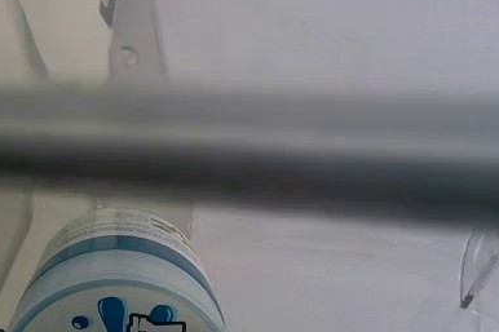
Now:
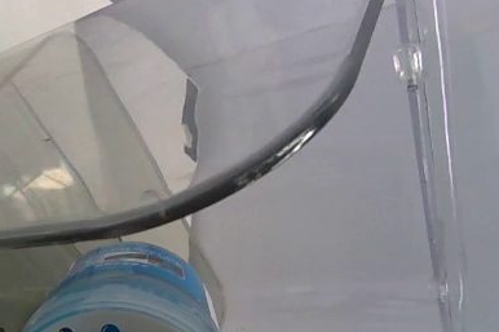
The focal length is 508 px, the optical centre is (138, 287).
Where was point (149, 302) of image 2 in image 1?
moved
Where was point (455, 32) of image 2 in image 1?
out of view
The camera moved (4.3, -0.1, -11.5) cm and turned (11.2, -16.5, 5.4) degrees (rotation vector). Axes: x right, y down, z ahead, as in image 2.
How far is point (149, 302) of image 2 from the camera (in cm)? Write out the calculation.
Same point in image 1: it moved, so can't triangulate
Depth ≈ 12.6 cm
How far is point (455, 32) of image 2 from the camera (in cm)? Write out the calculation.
Same point in image 1: out of view, so can't triangulate
Depth ≈ 54.4 cm
